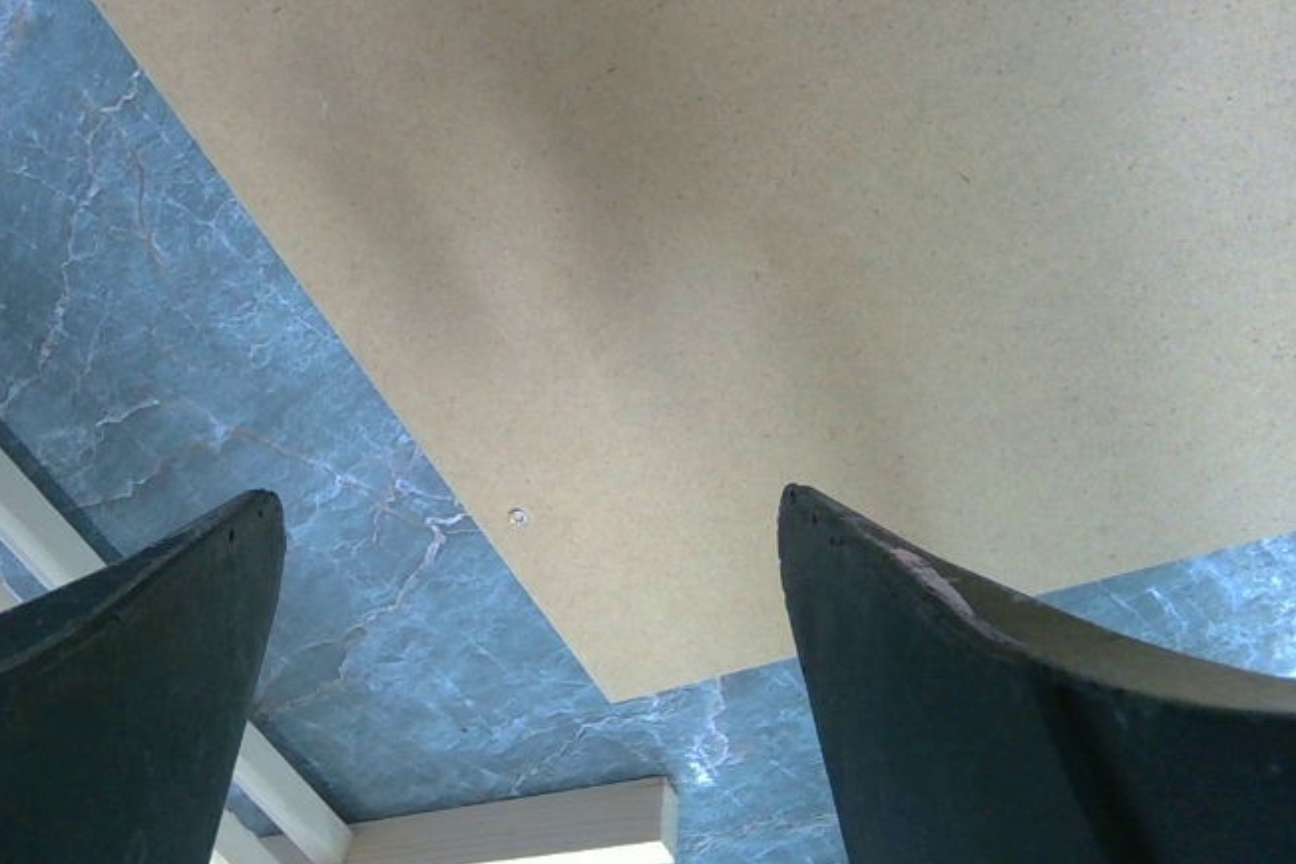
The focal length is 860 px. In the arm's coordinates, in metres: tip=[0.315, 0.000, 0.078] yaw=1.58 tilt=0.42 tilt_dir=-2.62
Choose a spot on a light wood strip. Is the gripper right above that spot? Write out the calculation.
Light wood strip: at (516, 827)
Going straight down, the gripper lands at: (588, 337)
Offset right in the image ≈ -0.020 m
Offset up in the image ≈ -0.188 m
Image right, in the arm's axes = (cos(yaw), sin(yaw)) = (cos(1.58), sin(1.58)) = (-0.009, 1.000)
Image up, in the arm's axes = (-sin(yaw), cos(yaw)) = (-1.000, -0.009)
Move = offset right * image right + offset up * image up = -0.020 * (-0.009, 1.000) + (-0.188) * (-1.000, -0.009) = (0.188, -0.018) m
Goal = tip + move = (0.315, 0.000) + (0.188, -0.018) = (0.503, -0.018) m
Length of the move = sqrt(0.188^2 + (-0.018)^2) = 0.189 m
Lined up (within 0.02 m)? 0.189 >= 0.02, so no
